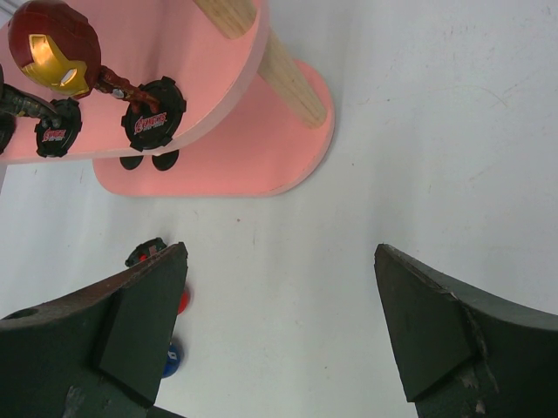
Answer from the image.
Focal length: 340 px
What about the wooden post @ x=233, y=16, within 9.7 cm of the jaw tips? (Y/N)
N
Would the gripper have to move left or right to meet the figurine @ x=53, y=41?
Left
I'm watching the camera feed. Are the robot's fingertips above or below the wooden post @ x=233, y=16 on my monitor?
Below
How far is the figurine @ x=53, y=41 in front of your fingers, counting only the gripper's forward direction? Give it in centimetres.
10.3 cm
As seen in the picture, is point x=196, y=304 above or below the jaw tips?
Below
